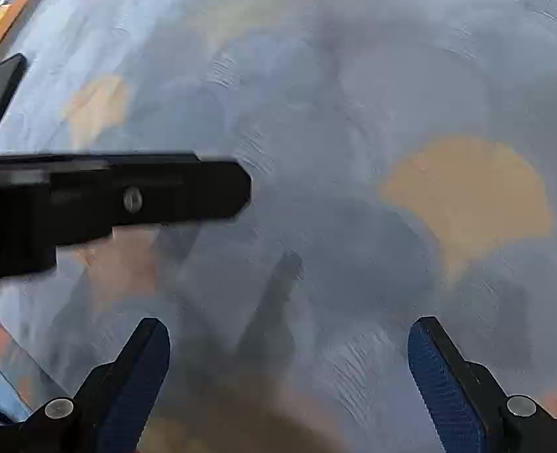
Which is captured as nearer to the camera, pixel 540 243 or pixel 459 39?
pixel 540 243

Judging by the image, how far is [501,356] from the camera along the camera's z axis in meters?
0.098

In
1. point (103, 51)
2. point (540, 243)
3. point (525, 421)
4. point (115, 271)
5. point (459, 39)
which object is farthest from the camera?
point (103, 51)

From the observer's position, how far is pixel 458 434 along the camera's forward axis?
2.90 inches

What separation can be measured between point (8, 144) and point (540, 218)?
0.956 feet

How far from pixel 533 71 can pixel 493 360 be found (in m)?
0.098

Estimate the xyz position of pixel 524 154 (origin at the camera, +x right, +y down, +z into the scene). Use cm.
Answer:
(7.8, -2.2, 11.0)

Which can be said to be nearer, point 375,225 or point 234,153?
point 375,225

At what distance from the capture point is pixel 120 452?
0.235 feet

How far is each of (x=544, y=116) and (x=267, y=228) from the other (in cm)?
10.2

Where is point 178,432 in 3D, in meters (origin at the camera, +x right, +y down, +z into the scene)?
(-0.035, 0.072, 0.126)

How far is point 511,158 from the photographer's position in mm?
112

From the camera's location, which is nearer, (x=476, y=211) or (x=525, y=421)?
(x=525, y=421)

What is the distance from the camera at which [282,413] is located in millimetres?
116

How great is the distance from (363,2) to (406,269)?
0.112 m

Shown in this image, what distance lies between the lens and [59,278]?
0.168 m

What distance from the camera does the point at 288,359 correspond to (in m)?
0.120

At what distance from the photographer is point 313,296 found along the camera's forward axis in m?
0.124

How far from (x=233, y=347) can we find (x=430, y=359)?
0.211ft

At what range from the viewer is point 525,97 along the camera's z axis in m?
0.114

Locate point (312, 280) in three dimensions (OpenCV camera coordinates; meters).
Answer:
(0.010, 0.017, 0.125)

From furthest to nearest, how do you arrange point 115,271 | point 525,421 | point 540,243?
point 115,271
point 540,243
point 525,421

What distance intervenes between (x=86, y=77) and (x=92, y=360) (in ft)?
0.520
